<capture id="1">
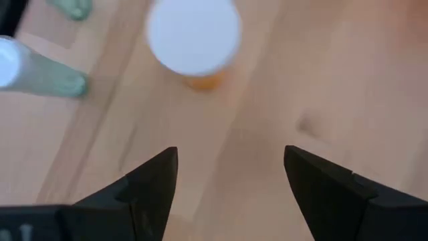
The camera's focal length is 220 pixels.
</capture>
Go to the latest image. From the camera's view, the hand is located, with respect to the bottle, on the right.
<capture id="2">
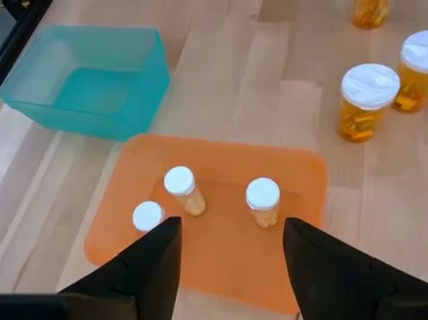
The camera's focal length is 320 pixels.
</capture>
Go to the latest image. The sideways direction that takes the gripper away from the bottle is left.
